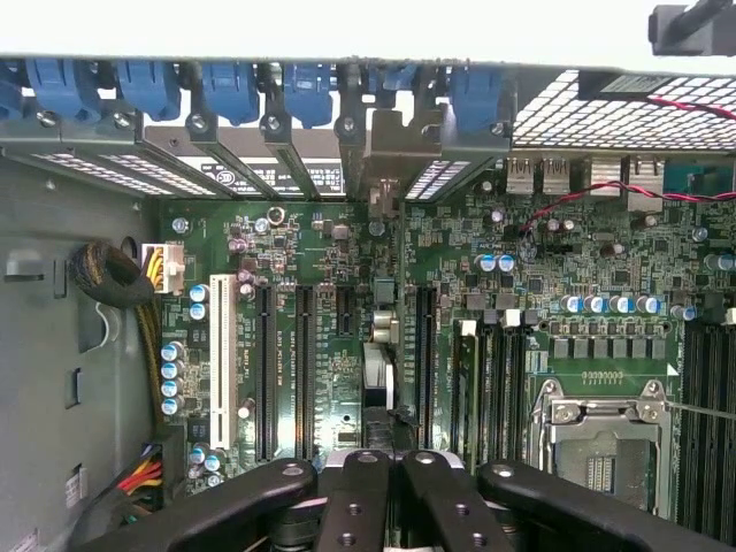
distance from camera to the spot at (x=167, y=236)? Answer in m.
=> Around 0.231 m
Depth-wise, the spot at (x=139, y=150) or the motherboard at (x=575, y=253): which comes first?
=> The spot at (x=139, y=150)
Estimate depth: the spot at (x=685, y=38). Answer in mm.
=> Around 84 mm
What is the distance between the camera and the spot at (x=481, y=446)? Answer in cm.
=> Around 23.6 cm
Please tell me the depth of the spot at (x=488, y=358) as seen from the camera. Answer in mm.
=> Around 234 mm
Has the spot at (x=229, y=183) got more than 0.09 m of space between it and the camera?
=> Yes
